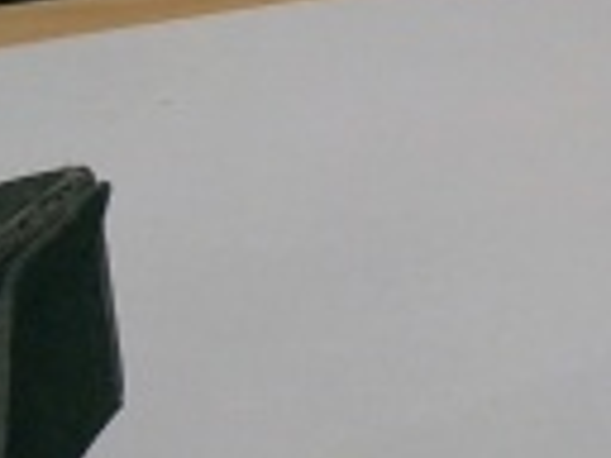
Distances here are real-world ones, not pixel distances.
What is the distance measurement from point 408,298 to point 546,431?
62mm

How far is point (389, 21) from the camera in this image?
1.489 ft

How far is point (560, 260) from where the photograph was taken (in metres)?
0.302

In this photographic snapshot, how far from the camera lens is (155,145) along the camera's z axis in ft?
1.220

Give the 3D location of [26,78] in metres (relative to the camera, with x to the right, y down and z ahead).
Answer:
(-0.104, -0.058, 0.422)

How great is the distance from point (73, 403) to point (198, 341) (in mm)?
198

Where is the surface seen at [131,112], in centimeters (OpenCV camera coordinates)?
(-6.1, -4.3, 39.3)

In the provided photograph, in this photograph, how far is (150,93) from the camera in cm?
40.7

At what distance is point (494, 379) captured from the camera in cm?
26.2

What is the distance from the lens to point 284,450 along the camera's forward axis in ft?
0.814

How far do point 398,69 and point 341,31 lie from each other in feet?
0.153

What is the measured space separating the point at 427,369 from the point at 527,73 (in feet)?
0.591

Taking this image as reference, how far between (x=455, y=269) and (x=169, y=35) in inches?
7.91

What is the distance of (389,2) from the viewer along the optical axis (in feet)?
1.560

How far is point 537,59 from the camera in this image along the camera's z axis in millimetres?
417

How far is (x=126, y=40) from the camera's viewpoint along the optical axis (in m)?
0.447

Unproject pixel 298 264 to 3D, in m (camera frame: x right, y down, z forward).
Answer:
(-0.001, 0.010, 0.308)
